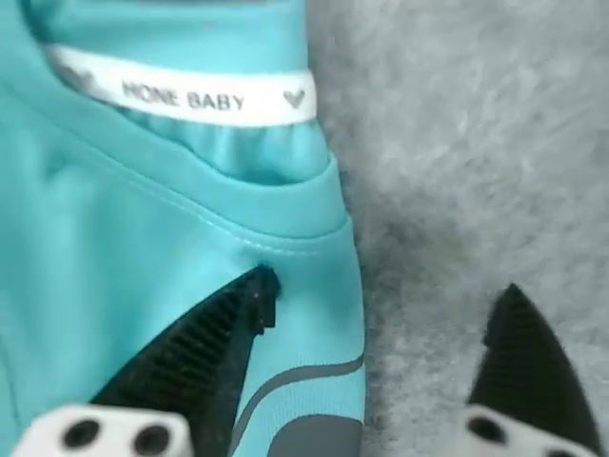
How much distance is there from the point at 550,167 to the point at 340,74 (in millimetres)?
62

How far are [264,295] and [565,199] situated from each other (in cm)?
8.8

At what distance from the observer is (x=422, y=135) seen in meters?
0.11

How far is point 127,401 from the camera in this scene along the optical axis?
83 mm

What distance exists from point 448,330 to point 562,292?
3.6 cm

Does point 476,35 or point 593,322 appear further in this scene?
point 593,322

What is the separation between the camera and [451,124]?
113mm

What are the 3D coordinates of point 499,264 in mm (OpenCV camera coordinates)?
(60, 12, 130)

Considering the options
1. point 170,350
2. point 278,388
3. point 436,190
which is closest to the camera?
point 170,350

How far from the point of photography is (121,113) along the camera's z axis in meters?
0.11

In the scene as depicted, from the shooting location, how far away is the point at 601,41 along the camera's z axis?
10.2cm

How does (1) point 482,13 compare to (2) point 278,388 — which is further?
(2) point 278,388

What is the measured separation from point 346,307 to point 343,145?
0.05 meters

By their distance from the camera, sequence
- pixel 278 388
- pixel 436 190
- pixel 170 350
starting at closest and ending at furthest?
pixel 170 350 < pixel 436 190 < pixel 278 388

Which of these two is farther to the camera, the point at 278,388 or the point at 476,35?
the point at 278,388

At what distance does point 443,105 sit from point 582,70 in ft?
0.11

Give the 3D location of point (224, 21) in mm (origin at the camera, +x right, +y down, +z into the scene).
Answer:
(-17, -46, 98)

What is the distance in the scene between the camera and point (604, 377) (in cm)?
14.8

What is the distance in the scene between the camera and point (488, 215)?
0.405 ft

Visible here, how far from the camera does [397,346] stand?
0.15 m

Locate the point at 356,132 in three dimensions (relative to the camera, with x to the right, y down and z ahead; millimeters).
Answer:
(15, -24, 115)

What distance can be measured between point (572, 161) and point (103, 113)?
12.4 centimetres

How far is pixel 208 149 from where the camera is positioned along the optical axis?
11.3 centimetres
